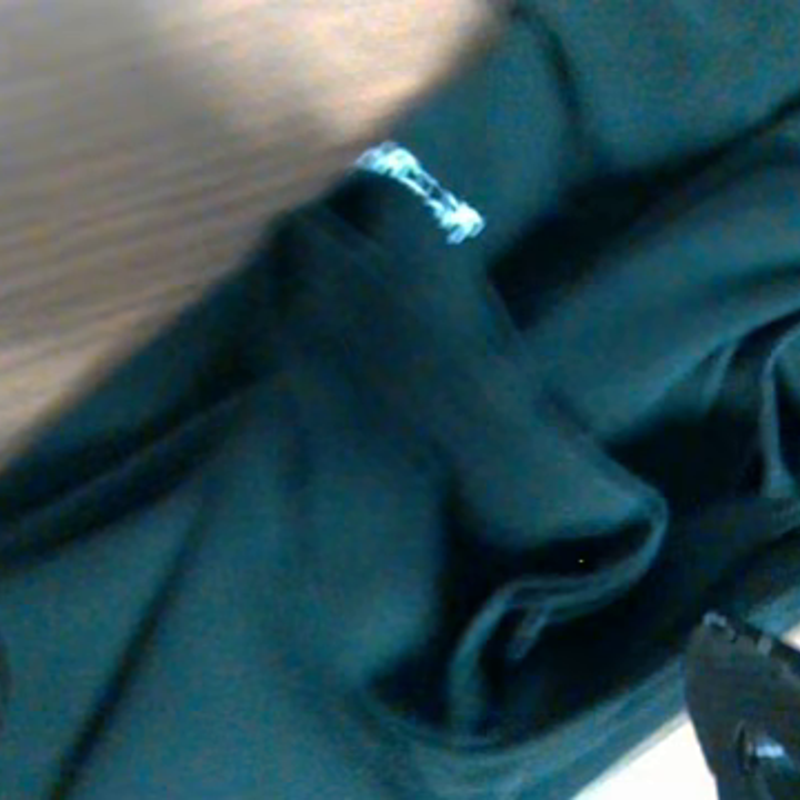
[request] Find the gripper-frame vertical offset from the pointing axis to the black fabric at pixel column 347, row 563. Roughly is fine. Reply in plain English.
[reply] The gripper's vertical error to the black fabric at pixel column 347, row 563, expressed in its own frame, is 5 cm down.
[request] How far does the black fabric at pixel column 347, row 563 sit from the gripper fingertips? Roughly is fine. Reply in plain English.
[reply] The black fabric lies roughly 10 cm from the fingertips.
